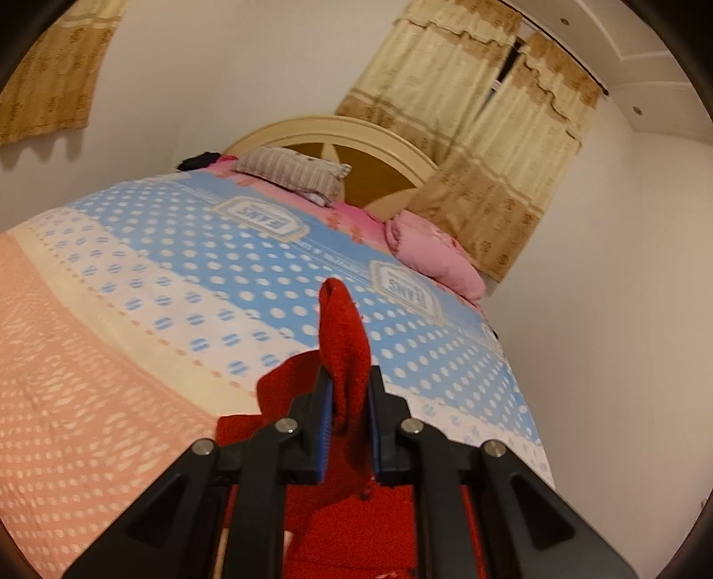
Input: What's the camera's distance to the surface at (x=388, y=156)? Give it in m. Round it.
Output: 1.44
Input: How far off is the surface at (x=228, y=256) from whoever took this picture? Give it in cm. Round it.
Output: 59
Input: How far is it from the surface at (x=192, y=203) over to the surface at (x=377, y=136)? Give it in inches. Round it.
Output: 46
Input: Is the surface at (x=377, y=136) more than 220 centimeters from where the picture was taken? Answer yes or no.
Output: no
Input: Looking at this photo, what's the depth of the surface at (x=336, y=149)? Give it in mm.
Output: 1458
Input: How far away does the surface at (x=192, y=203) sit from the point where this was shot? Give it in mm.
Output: 727
